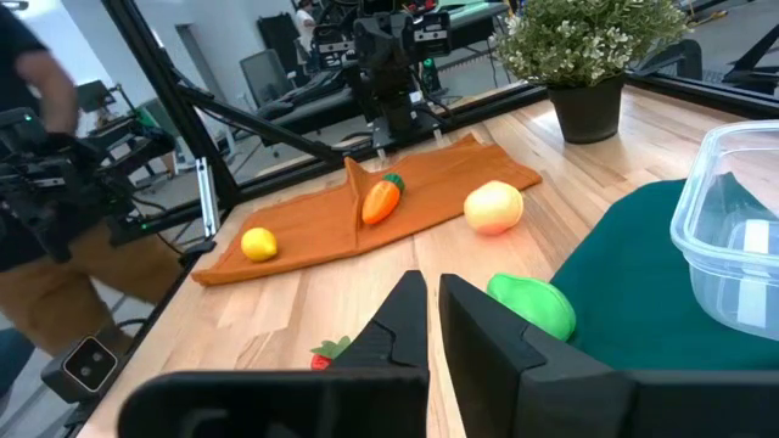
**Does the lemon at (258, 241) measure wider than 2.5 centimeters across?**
yes

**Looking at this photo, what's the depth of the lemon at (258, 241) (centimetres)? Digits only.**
50.2

